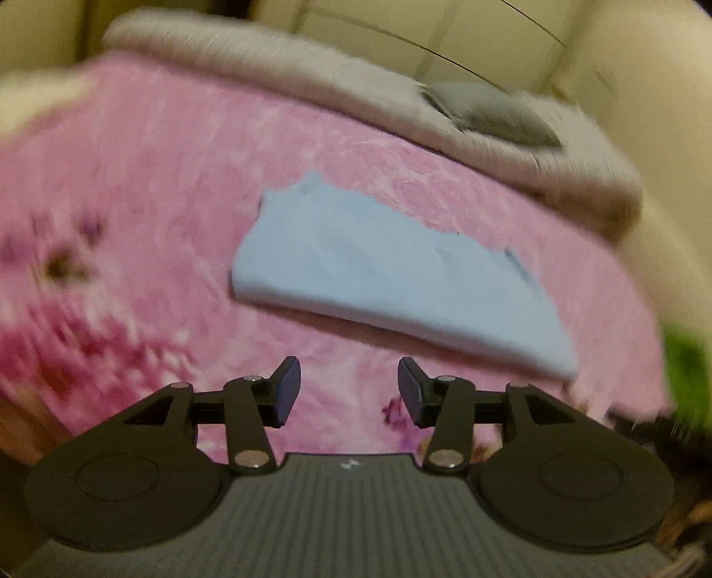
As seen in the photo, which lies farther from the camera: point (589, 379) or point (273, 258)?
point (589, 379)
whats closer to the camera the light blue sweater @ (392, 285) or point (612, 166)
the light blue sweater @ (392, 285)
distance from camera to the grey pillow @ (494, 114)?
793 millimeters
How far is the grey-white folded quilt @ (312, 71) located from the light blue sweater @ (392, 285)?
676 millimeters
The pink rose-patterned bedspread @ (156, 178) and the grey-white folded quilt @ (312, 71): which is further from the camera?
the grey-white folded quilt
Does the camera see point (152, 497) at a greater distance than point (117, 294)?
no
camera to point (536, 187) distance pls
857 millimeters
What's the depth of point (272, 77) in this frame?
715 millimeters
